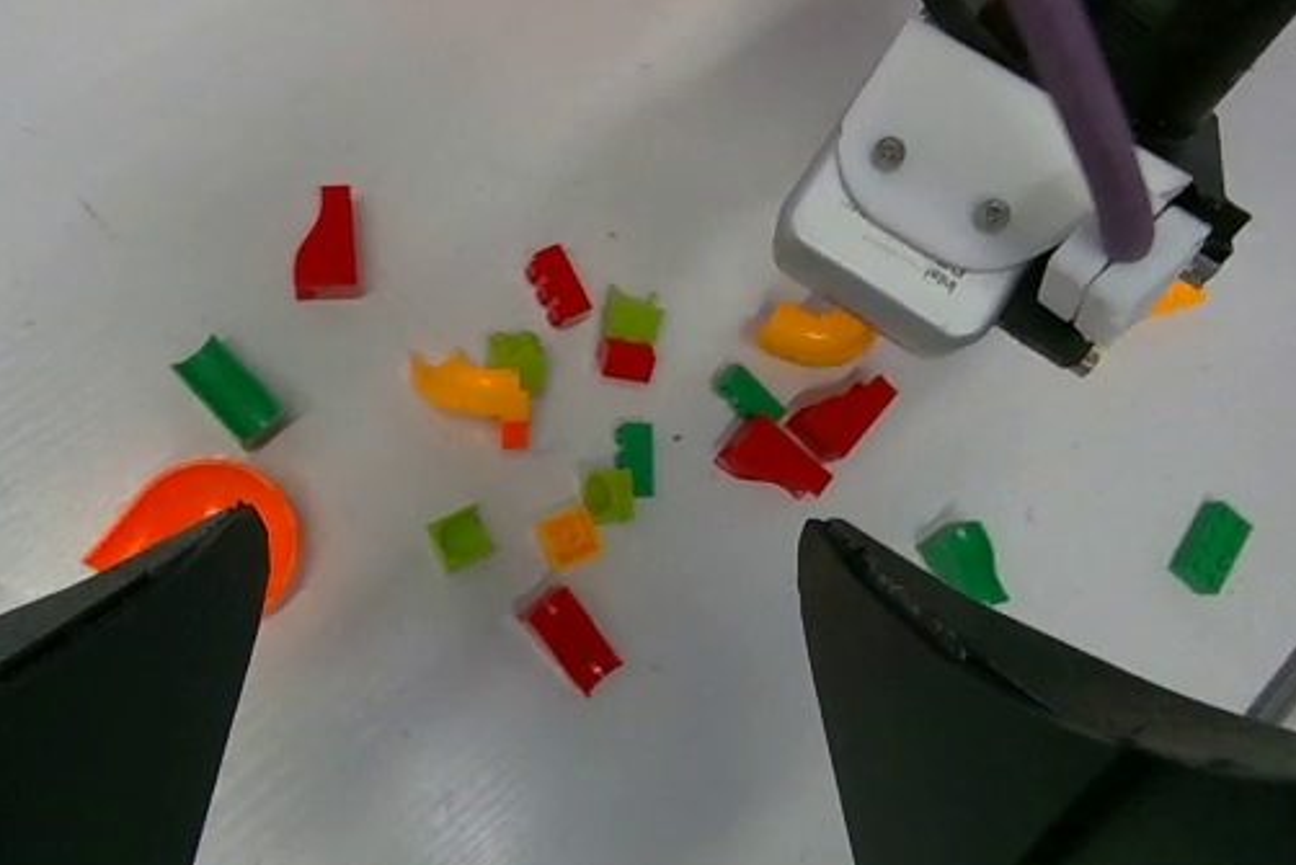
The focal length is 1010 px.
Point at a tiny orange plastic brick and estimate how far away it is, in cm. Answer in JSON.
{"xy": [569, 538], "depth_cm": 31.3}
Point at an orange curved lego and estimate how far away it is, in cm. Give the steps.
Location: (822, 342)
Opposite edges: (763, 329), (870, 345)
Size in the image = √((870 − 763)² + (345 − 329)²) = 108 px
Real size ≈ 3.8 cm
Depth = focal length × real size ÷ size in the image = 1010 × 3.8 ÷ 108 = 35.5 cm
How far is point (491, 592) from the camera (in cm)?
31.3
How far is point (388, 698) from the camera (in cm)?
30.1
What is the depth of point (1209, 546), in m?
0.363
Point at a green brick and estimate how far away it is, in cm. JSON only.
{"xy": [1212, 543], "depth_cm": 36.4}
